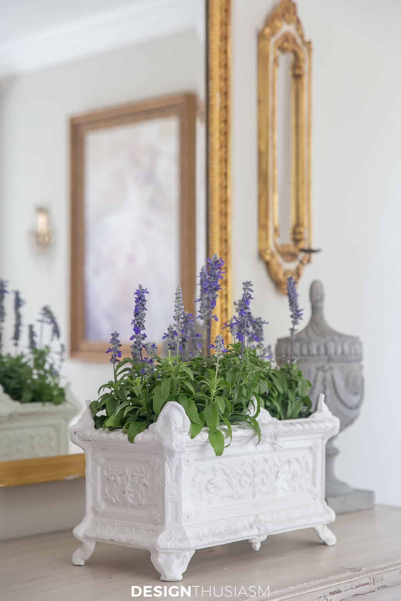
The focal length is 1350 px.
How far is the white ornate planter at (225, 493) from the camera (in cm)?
161.2
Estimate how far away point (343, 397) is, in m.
1.970
